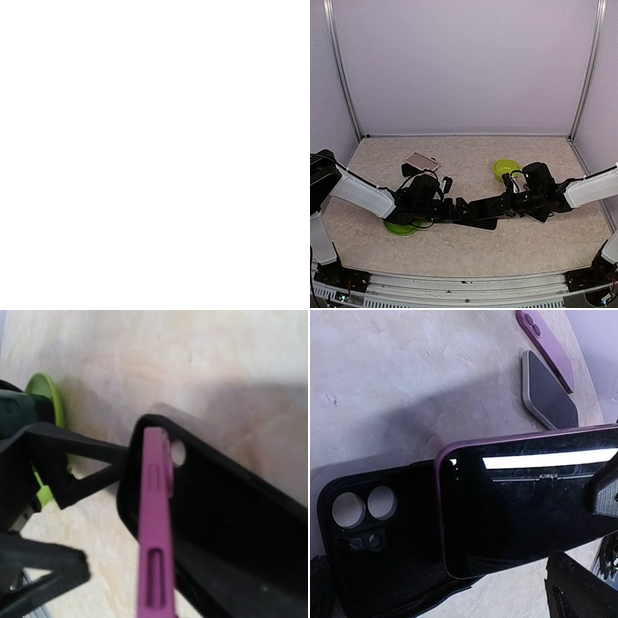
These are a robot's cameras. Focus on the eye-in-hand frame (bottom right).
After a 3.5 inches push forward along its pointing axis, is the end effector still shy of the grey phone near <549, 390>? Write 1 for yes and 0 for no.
1

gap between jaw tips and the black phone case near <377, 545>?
approx 3.4 centimeters

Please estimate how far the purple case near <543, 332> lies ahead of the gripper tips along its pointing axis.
27.3 centimeters from the fingertips.

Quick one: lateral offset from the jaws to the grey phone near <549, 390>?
Looks like 12.5 centimeters right.

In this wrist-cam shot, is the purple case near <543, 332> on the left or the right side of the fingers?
Right for the purple case near <543, 332>.

